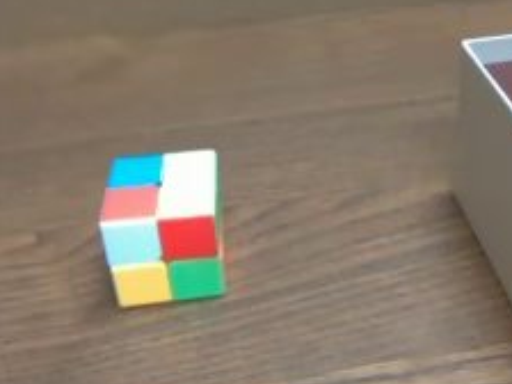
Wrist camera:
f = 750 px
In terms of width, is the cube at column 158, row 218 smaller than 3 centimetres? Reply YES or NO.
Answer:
NO
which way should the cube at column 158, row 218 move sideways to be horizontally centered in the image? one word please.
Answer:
Right
